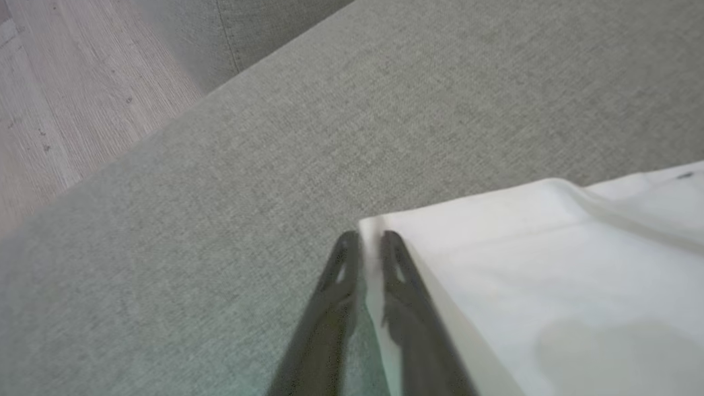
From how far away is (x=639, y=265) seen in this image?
9.1 cm

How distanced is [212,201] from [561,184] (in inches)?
4.88

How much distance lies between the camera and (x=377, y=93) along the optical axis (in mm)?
131

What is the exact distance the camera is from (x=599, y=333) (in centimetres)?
8.8

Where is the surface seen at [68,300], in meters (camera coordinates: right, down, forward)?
(-0.105, 0.038, 0.121)

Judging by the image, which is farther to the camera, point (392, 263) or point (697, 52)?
point (697, 52)

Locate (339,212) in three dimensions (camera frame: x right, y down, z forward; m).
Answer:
(-0.004, 0.005, 0.115)

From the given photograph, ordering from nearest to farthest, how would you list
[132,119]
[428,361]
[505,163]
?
[428,361]
[505,163]
[132,119]

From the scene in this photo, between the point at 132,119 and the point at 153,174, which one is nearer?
the point at 153,174

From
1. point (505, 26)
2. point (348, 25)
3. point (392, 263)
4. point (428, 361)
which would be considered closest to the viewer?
point (428, 361)

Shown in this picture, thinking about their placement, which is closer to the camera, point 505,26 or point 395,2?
point 505,26

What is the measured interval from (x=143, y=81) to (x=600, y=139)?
2.251 feet

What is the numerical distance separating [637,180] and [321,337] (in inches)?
4.28

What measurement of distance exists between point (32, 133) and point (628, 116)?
0.810 meters

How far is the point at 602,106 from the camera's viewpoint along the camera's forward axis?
0.371ft

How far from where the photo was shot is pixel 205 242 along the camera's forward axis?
12.0 cm

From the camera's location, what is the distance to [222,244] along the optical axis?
0.389 feet

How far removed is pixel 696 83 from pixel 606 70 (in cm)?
3.3

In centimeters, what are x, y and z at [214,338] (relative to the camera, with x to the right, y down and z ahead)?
(-4.5, 4.6, 10.6)

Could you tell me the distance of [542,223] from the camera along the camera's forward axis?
0.101 m

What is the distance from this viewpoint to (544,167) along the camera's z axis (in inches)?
4.28

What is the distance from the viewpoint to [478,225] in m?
0.105
